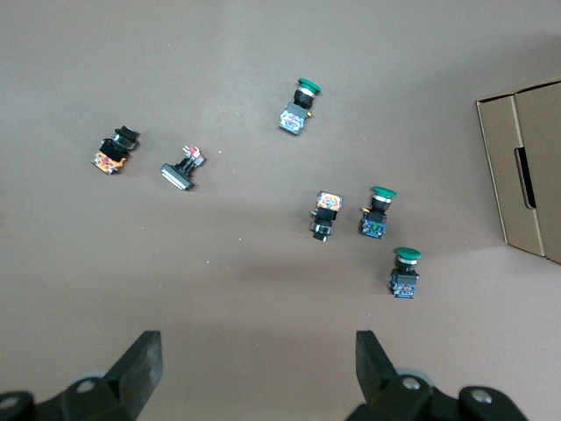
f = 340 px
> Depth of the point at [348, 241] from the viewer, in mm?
558 millimetres
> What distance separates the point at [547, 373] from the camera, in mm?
593 millimetres
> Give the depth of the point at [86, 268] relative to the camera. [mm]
568 millimetres
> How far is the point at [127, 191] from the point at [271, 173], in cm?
23.5 centimetres
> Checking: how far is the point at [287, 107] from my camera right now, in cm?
49.9 centimetres
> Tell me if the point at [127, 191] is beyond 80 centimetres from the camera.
no
